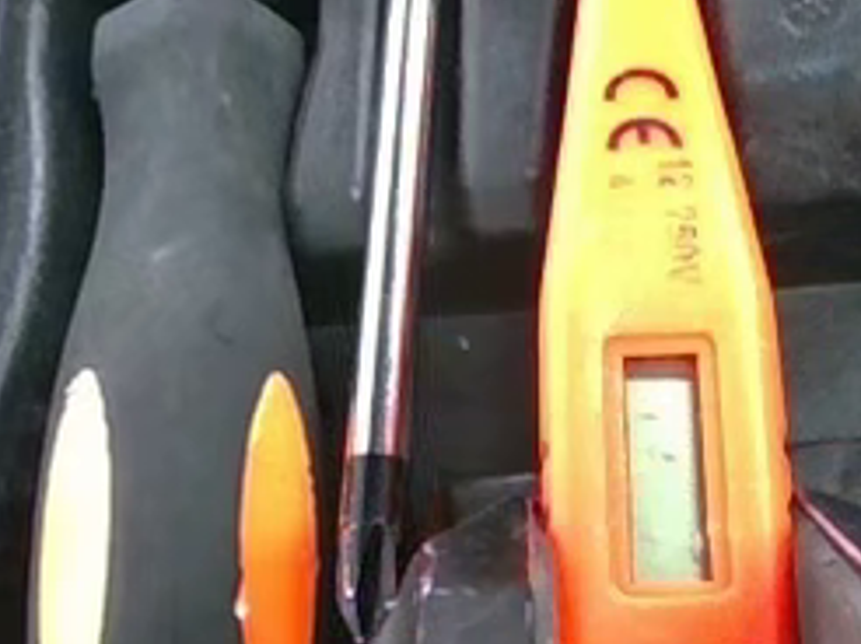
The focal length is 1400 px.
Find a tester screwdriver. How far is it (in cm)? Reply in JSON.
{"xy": [659, 505], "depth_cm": 9.2}
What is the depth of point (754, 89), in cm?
11.2
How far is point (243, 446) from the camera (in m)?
0.11
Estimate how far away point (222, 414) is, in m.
0.11
